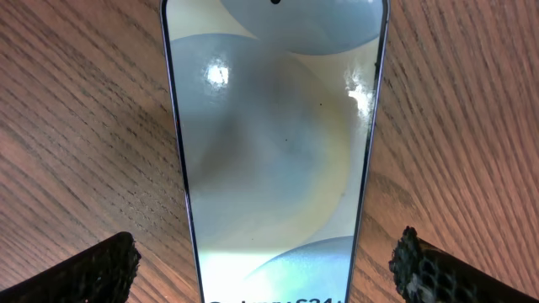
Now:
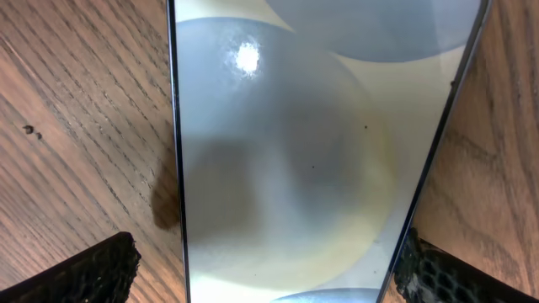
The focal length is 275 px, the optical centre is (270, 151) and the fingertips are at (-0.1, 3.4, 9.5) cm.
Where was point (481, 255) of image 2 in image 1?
[380, 190]
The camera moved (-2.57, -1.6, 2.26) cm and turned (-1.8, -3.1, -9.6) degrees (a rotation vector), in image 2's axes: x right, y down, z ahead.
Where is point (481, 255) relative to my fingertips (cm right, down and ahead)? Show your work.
Same point in image 1: (380, 190)
Lens distortion: small
With the camera's turn undone = (380, 190) rotated by (1.8, 3.1, 9.6) degrees = (389, 201)
Parallax in x = 389 − 481 = -92 px
Pixels from centre = 389 − 270 = 119 px
Depth = (focal length × move right − pixels from centre × move ahead) / parallax = (275 × (-2.57) − 119 × 2.26) / (-92) = (-706.75 − 268.94) / (-92) = -975.69 / (-92) = 10.6 cm
Right of the camera ≈ 8.3 cm
Down from the camera ≈ 4.1 cm
Offset = (right, down, depth) − fingertips = (8.3, 4.1, 10.6) − (-0.1, 3.4, 9.5) = (8.4, 0.7, 1.1) cm
Between the fingers? no
